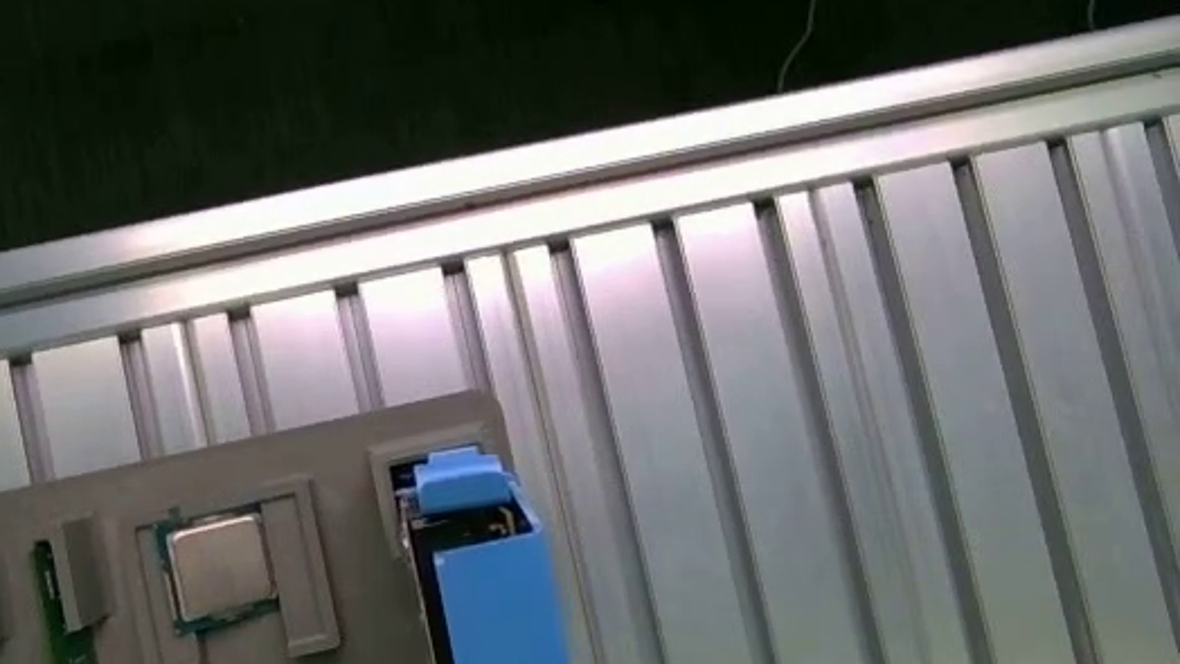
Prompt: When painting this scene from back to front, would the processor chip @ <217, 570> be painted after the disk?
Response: no

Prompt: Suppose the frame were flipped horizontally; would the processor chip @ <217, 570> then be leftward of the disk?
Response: no

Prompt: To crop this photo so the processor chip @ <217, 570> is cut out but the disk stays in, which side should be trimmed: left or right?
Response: left

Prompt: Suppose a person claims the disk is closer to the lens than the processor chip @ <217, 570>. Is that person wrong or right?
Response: right

